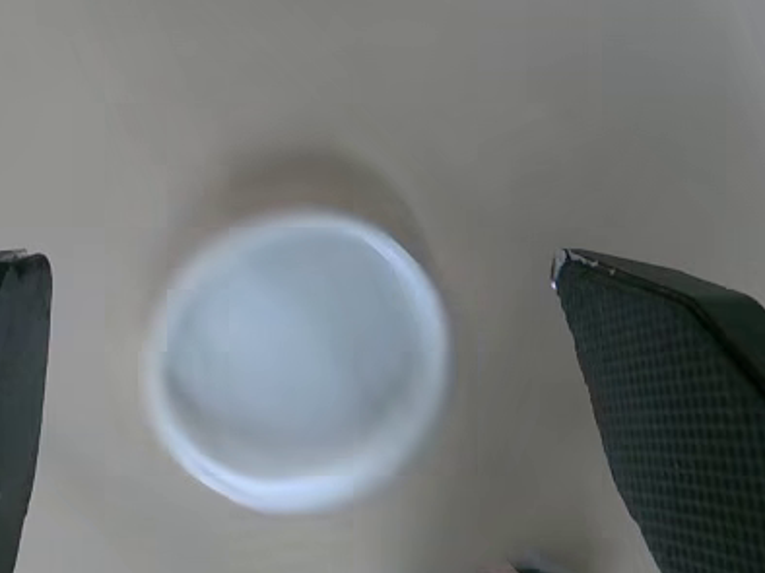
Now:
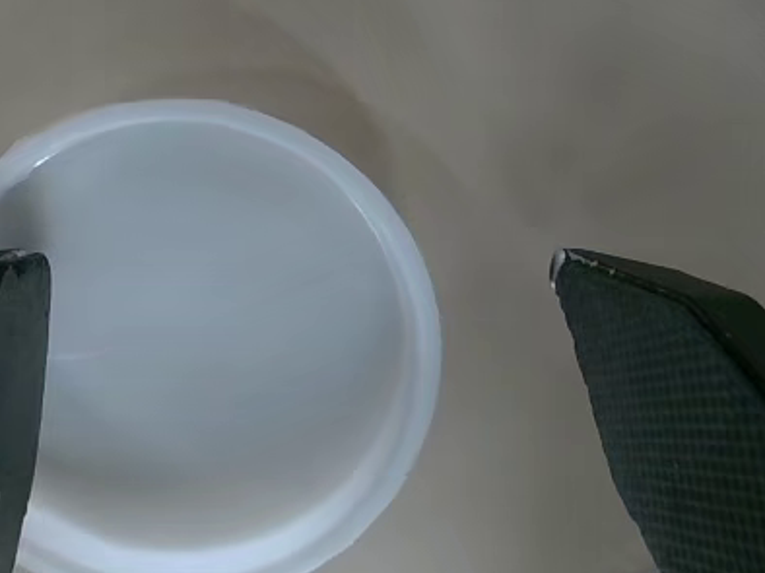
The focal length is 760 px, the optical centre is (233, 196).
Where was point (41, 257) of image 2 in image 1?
on the gripper
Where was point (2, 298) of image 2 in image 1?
on the gripper
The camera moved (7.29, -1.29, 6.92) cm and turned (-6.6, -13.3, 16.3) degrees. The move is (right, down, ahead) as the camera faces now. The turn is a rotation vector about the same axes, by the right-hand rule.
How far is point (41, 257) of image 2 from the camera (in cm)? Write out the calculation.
In image 1: it moves with the camera, so can't triangulate
Depth by eye ≈ 9.2 cm
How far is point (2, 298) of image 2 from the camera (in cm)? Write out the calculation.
In image 1: it moves with the camera, so can't triangulate
Depth by eye ≈ 7.5 cm
